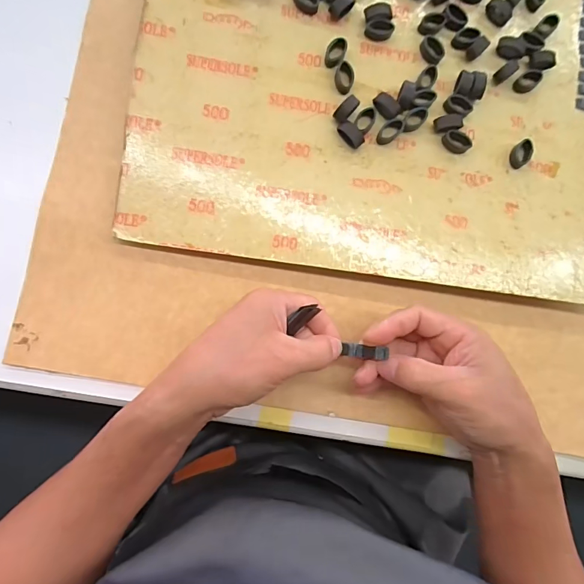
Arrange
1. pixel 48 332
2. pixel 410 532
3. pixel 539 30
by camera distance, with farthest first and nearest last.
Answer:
pixel 410 532 → pixel 539 30 → pixel 48 332

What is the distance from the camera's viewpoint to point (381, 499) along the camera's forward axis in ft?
1.439

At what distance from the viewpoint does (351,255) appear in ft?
1.045

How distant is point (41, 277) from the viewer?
0.310 m

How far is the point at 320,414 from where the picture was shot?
0.320 meters

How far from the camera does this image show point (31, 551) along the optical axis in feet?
0.844

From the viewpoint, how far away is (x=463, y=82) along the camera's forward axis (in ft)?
1.070

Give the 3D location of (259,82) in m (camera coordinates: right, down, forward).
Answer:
(-0.025, -0.162, 0.319)

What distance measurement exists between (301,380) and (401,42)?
28.0 cm

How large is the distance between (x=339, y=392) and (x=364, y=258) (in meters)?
0.106

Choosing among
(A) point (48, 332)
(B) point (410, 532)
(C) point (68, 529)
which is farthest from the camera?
(B) point (410, 532)

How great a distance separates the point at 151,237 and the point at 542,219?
30.7 centimetres

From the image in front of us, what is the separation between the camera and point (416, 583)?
263 millimetres

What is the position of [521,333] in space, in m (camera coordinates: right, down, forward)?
(0.190, 0.035, 0.344)

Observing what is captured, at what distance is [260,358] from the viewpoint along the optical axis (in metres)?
0.245

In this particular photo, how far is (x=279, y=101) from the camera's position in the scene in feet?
1.047

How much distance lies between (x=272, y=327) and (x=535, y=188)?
0.804ft

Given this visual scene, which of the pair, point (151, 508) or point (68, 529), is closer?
point (68, 529)

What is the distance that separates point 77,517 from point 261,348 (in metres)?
0.153

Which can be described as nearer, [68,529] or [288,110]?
[68,529]

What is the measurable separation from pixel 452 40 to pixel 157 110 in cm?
24.2

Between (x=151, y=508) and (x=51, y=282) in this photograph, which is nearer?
(x=51, y=282)

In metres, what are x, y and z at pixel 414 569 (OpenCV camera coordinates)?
(0.080, 0.181, 0.270)
